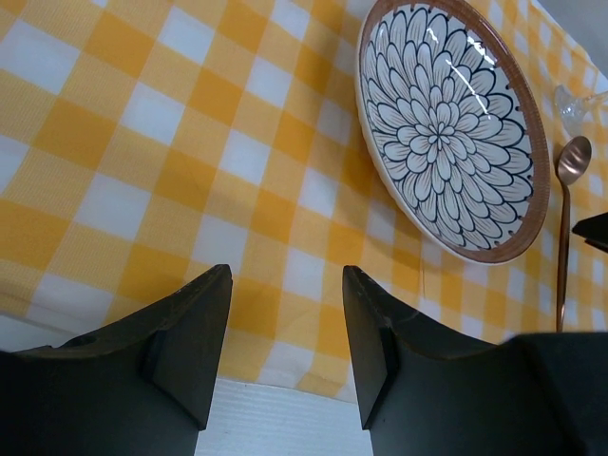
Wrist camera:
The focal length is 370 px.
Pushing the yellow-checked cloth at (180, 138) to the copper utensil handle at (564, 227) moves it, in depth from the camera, farther
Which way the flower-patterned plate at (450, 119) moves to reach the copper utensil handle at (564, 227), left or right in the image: right.
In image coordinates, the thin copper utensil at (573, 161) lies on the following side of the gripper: right.
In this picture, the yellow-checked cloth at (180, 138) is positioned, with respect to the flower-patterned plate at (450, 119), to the left.
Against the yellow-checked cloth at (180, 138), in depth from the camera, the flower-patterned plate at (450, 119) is farther.
